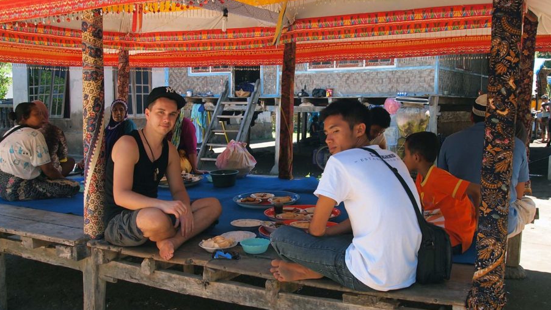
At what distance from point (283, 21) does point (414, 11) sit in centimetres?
154

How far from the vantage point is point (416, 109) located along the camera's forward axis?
10930 mm

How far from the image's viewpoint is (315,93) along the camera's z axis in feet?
39.5

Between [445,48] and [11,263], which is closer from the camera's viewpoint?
[11,263]

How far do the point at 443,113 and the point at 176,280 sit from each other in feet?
40.9

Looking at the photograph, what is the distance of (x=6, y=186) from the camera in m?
4.71

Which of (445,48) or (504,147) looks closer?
(504,147)

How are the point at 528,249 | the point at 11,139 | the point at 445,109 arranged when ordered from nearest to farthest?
the point at 11,139, the point at 528,249, the point at 445,109

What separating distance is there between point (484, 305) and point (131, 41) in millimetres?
6056

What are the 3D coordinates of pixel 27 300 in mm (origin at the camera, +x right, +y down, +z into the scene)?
(-2287, 1339, 4195)

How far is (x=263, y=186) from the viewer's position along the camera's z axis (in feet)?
18.9

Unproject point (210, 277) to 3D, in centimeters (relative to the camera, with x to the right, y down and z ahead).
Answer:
(-42, 80, 296)

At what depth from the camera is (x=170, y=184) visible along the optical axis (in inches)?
141

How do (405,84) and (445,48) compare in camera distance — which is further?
(405,84)

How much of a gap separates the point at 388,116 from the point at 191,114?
9.97 meters

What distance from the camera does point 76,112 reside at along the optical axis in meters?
14.3

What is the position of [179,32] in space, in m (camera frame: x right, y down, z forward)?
(-1.42, -1.82, 6.71)

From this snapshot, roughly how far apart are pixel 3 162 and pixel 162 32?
3.06 m

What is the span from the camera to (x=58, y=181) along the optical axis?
4.97 m

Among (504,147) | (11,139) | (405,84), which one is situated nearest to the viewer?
(504,147)

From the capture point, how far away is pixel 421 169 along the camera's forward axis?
3.30 metres

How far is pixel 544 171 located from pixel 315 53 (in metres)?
7.55

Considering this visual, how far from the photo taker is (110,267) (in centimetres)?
339
